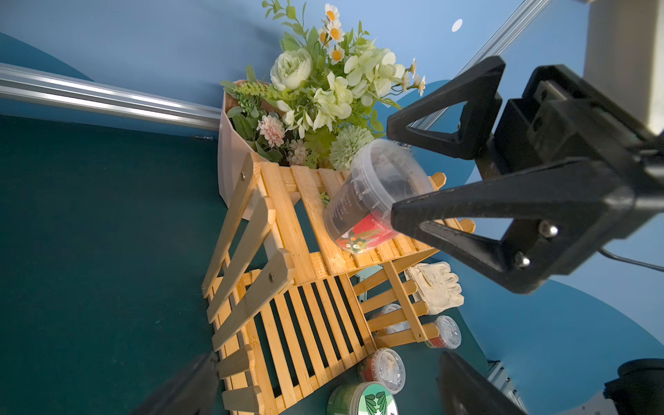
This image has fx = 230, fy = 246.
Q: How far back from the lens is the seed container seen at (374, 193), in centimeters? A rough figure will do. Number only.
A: 14
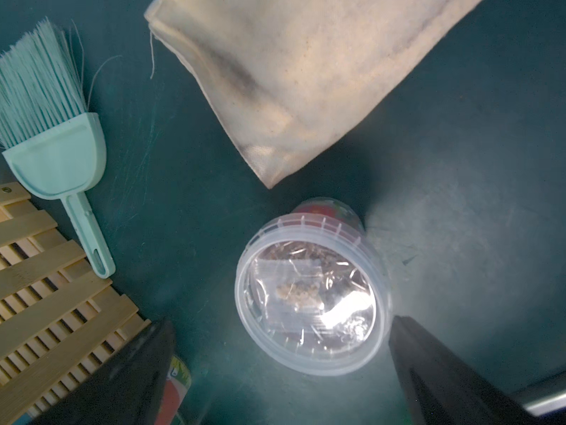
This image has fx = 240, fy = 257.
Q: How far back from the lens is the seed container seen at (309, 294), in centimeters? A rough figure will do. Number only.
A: 11
